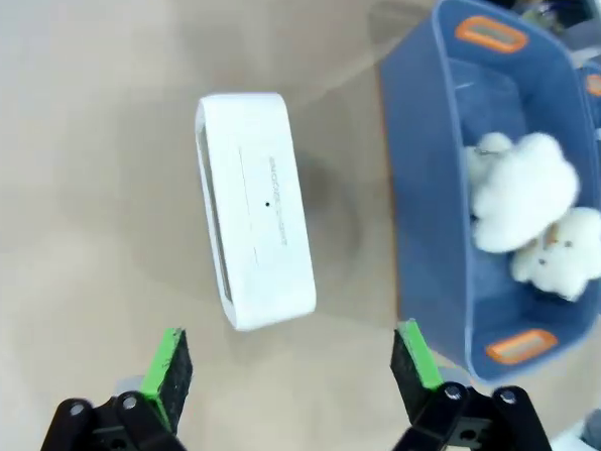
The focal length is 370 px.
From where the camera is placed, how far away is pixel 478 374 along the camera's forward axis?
0.212m

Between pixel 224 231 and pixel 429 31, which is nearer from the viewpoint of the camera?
pixel 224 231

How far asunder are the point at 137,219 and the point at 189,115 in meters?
0.084

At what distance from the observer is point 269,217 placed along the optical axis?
0.196m

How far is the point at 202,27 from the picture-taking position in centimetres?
25.4

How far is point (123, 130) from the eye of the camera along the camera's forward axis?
236mm

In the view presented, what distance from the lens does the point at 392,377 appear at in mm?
297

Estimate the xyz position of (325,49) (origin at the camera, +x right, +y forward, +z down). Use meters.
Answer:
(0.021, 0.284, -0.148)

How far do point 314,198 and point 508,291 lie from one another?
0.760 ft

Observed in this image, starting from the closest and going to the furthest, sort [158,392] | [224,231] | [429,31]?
[158,392] → [224,231] → [429,31]

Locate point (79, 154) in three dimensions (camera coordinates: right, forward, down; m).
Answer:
(-0.158, 0.226, -0.052)

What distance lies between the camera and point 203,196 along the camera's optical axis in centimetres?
25.3

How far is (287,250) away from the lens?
198mm

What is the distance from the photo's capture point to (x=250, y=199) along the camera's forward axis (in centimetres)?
19.3

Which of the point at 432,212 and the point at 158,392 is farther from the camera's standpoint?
the point at 432,212

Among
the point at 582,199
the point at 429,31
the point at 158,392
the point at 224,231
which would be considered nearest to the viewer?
the point at 158,392

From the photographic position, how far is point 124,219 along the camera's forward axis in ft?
0.775

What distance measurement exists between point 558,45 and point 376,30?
183mm

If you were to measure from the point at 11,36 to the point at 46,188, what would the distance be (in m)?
0.142

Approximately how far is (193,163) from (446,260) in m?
0.186

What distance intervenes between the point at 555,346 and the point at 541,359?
0.033 m

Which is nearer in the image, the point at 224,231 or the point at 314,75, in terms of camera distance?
the point at 224,231

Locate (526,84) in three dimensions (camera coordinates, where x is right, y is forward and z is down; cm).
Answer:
(24.6, 32.4, -15.5)
